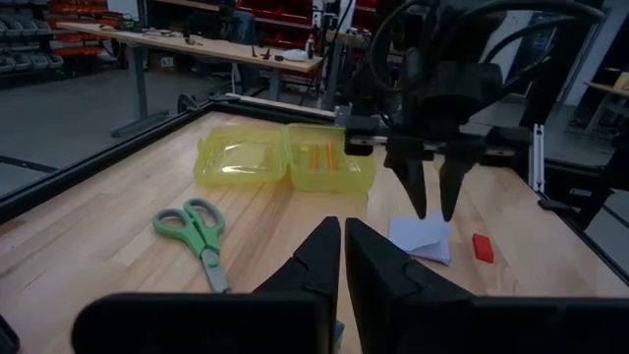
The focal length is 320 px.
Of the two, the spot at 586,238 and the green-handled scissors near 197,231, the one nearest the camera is the green-handled scissors near 197,231.
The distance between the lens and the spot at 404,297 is 6 cm.
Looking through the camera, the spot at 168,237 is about 37 cm away.
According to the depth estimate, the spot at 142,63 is 260 cm from the camera.
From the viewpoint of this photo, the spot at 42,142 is 223 cm away.
